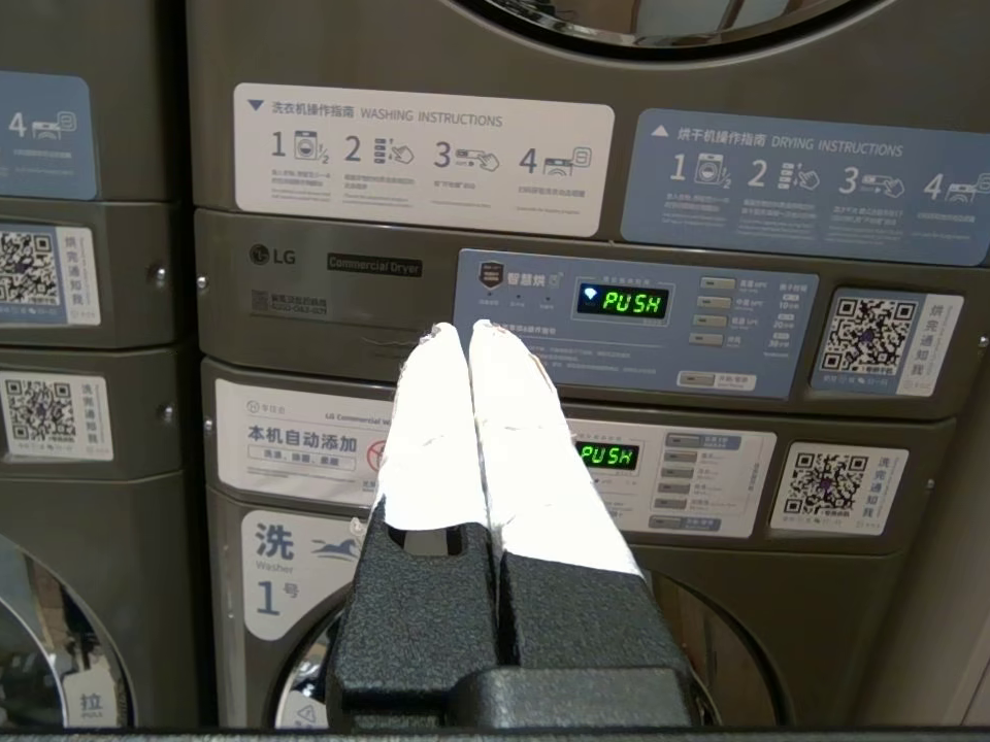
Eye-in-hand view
Question: A robot computes the horizontal offset from the QR code sticker @ [868, 321] to the display in image pixels, with x increasing rightward. Is that offset positive or negative?
Answer: negative

Question: Scanning the picture right to left like Arabic text, which would you reach first, the QR-code sticker @ [53, 403] or the QR code sticker @ [868, 321]?
Answer: the QR code sticker

Question: Would denying that the display is to the right of the QR-code sticker @ [53, 403] be a mistake?
Answer: yes

